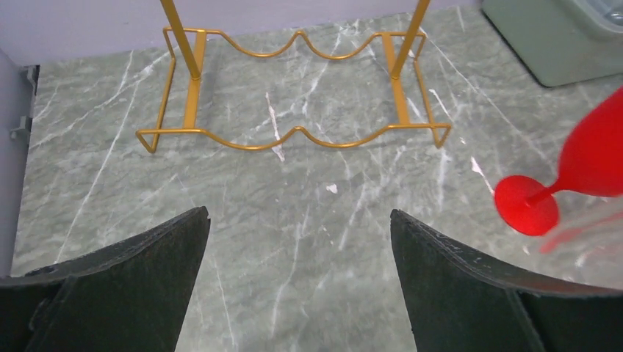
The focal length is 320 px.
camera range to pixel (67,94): 39.6 centimeters
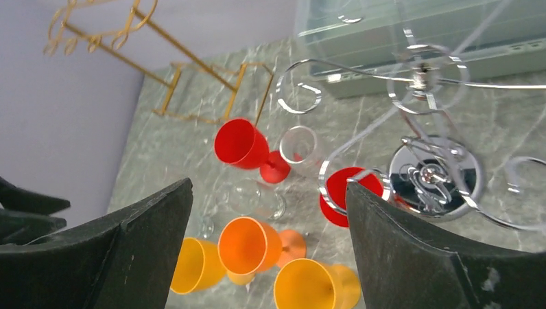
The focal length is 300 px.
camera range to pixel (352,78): 51.0 centimeters
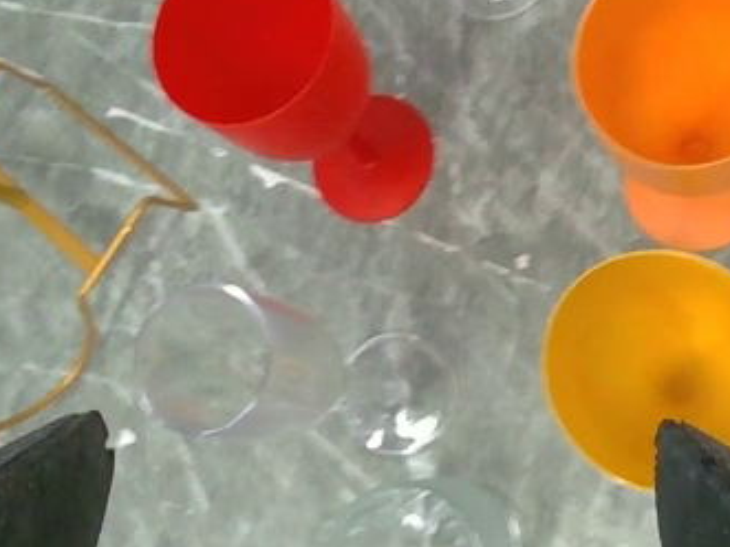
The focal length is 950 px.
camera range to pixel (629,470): 33.4 centimeters
